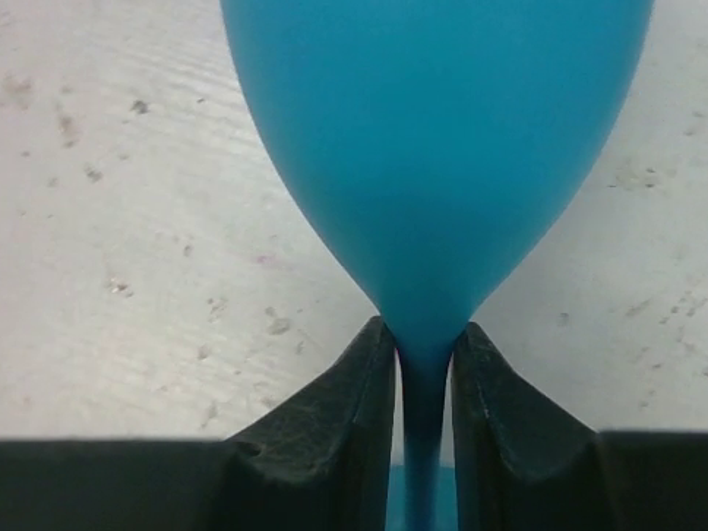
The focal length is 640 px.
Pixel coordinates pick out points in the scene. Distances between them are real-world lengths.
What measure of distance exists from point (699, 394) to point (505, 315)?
0.062 m

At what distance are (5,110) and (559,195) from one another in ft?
0.511

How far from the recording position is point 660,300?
0.569ft

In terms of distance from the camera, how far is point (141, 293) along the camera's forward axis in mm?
185

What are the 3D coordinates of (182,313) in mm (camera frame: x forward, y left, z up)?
(184, 47, -13)

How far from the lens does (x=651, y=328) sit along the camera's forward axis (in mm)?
174

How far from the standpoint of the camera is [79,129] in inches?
7.24

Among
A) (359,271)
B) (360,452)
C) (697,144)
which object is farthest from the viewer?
(697,144)

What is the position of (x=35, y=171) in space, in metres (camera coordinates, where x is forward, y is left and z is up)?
(0.185, 0.086, 0.026)

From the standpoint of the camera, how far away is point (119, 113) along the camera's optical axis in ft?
0.600

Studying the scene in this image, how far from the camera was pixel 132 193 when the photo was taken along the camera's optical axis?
0.184 m

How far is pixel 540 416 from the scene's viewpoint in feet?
0.284

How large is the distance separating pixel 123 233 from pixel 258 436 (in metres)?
0.118

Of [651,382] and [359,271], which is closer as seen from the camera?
[359,271]

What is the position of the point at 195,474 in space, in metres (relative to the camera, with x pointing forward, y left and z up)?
(0.034, 0.008, -0.011)

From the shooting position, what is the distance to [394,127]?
0.314 ft

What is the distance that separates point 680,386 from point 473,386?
107mm

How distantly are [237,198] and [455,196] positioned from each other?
96 millimetres

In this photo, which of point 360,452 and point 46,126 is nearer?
point 360,452

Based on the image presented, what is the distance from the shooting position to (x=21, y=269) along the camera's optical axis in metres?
0.187

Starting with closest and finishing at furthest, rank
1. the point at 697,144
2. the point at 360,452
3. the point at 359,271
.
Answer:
1. the point at 360,452
2. the point at 359,271
3. the point at 697,144

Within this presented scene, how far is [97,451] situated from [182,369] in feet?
0.508
